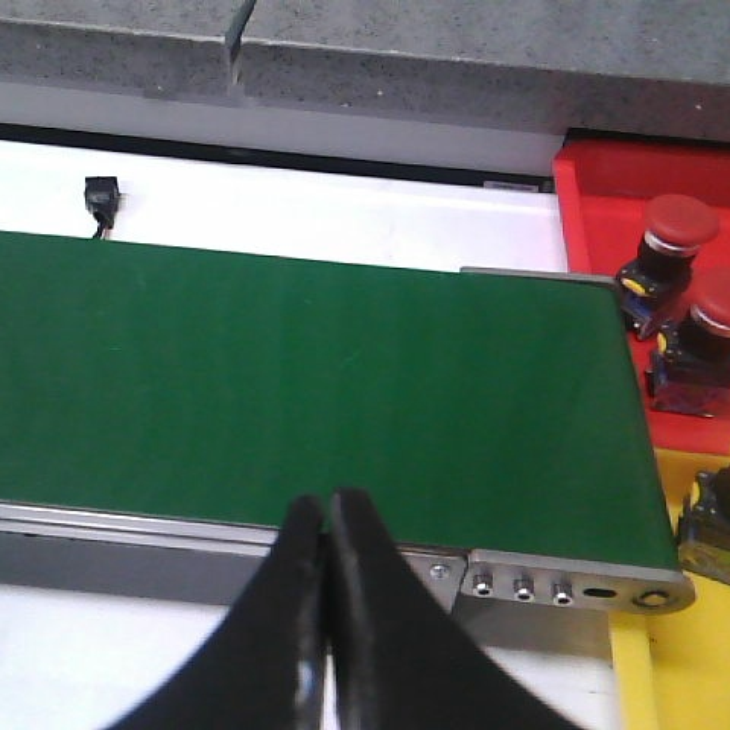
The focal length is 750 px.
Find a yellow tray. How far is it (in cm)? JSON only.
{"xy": [685, 662], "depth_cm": 31.2}
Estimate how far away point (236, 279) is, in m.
0.361
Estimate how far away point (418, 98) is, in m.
0.480
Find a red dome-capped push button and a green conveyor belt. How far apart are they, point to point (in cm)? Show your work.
Red dome-capped push button: pixel (682, 221), depth ~ 38.8 cm
Green conveyor belt: pixel (22, 368), depth ~ 32.1 cm
Gap in the image plane ~ 32.1 cm
Depth gap = 38.8 - 32.1 = 6.7 cm
Distance = sqrt(gap in the image plane**2 + depth gap**2) = sqrt(32.1**2 + 6.7**2) = 32.8 cm
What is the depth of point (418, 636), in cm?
7.4
